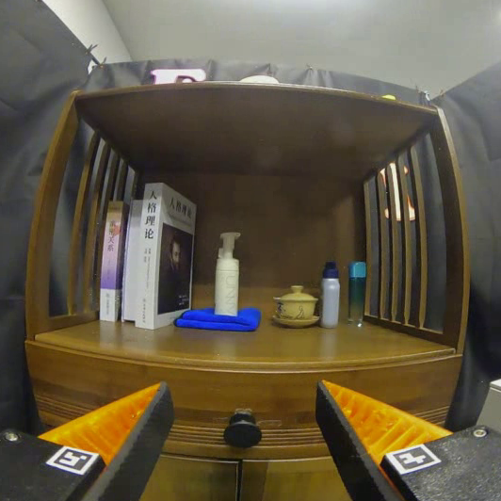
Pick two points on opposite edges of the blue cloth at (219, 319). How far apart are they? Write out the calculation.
True size ≈ 13.9 cm
Opposite edges: (176, 319), (260, 319)
Size in pixels = 260 - 176 = 84 px
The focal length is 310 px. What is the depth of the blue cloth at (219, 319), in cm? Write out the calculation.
Distance = focal length * true size / size in pixels = 310 * 13.9 / 84 = 51.3 cm
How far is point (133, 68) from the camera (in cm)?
111.3
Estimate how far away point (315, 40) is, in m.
1.49
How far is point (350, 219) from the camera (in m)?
0.68
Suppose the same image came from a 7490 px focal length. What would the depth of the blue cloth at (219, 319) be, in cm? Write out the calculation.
Distance = focal length * true size / size in pixels = 7490 * 13.9 / 84 = 1239.4 cm
